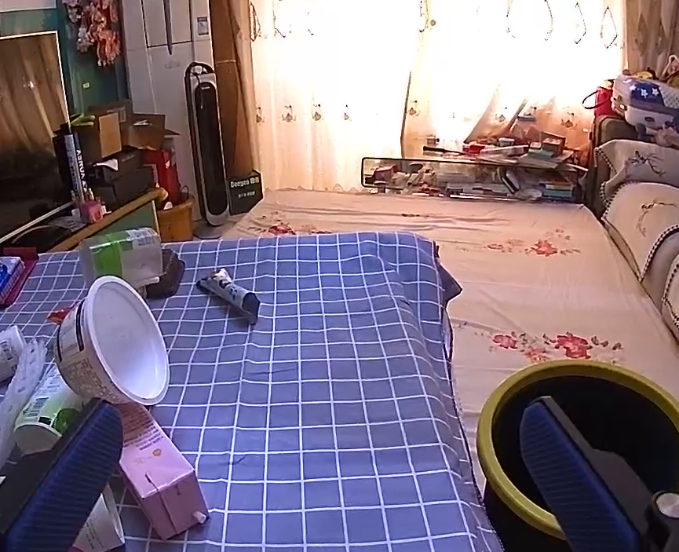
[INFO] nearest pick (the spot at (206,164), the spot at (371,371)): The spot at (371,371)
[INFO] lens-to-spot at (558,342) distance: 1.28m
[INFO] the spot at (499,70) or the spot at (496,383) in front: The spot at (496,383)
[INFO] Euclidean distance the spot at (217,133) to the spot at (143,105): 0.47m
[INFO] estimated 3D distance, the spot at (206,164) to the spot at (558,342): 1.99m
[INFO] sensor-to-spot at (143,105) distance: 2.41m
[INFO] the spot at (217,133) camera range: 2.47m
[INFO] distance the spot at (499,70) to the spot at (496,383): 2.04m
